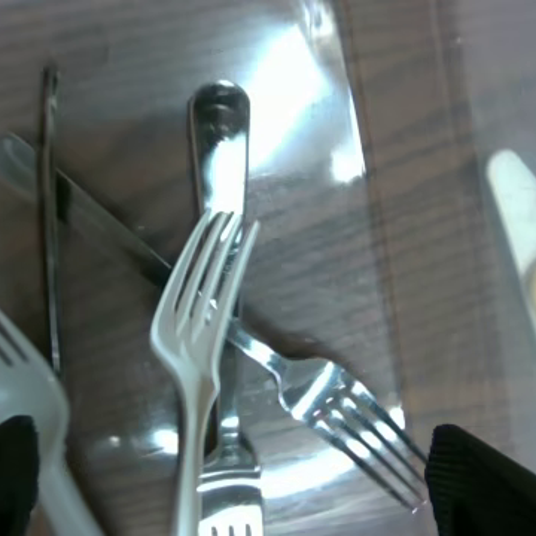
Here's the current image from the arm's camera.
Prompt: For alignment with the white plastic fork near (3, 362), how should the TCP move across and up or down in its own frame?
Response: left 80 mm / down 30 mm

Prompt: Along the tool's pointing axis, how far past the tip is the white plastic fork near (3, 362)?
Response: around 65 mm

